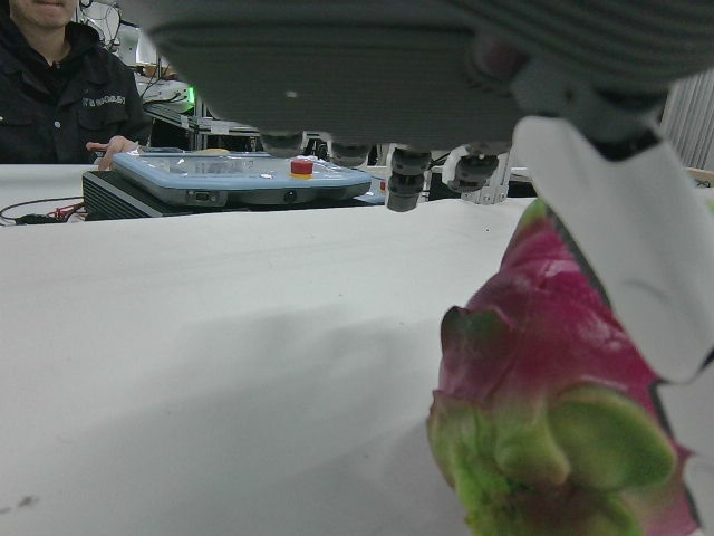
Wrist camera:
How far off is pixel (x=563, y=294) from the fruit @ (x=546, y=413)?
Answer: 0.036m
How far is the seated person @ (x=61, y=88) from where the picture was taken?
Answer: 1.213m
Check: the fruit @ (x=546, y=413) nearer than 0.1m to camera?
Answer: no
